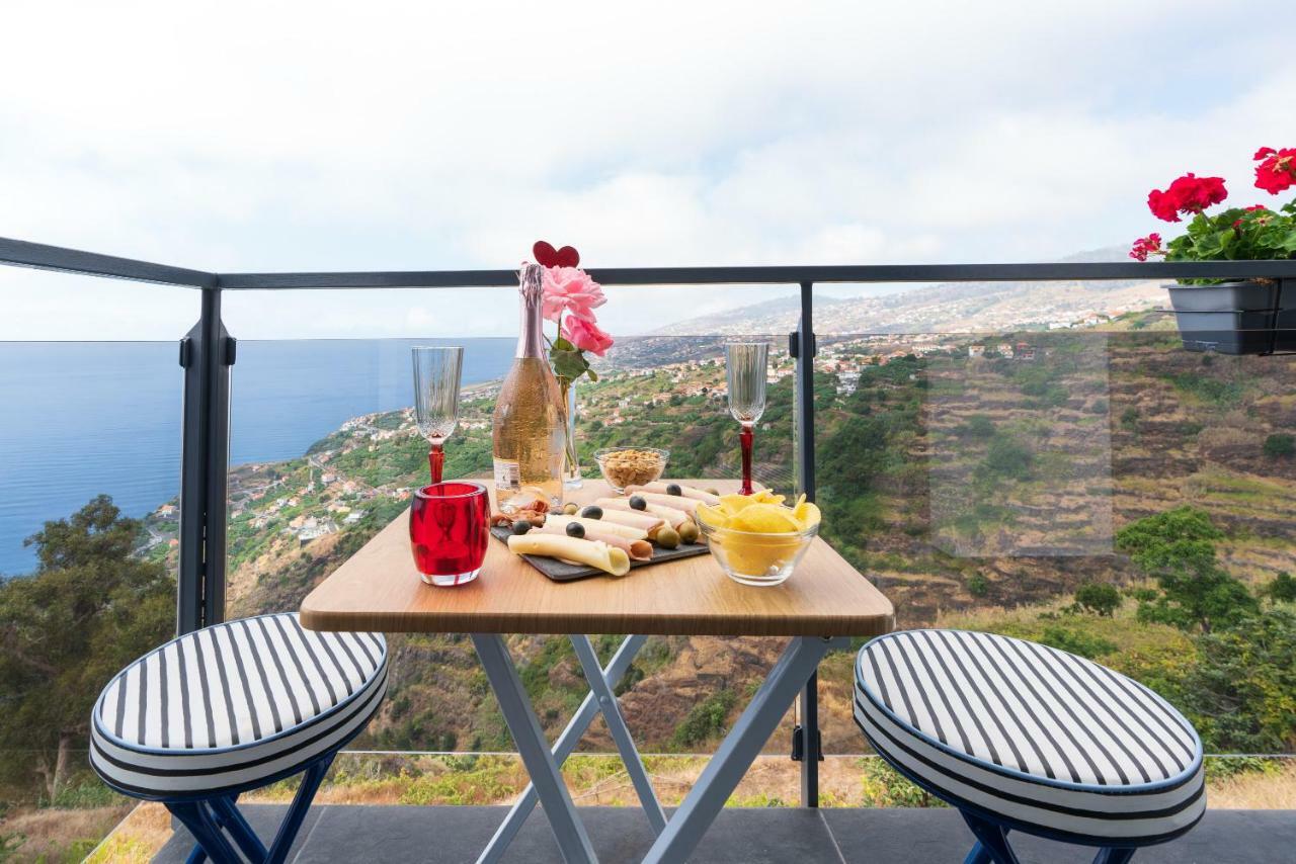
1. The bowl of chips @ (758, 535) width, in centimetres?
10.8 centimetres
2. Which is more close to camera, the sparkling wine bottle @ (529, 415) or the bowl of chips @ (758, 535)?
The bowl of chips
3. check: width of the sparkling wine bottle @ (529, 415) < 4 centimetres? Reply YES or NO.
NO
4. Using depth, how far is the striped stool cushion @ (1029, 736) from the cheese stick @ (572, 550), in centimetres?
49.0 centimetres
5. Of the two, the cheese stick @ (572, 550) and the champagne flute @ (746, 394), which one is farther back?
The champagne flute
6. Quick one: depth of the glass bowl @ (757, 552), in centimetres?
70.3 centimetres
